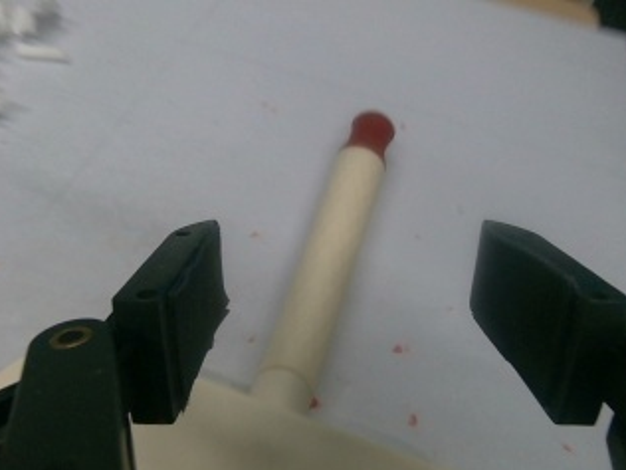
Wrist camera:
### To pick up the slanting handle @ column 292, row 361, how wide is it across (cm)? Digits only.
2.1

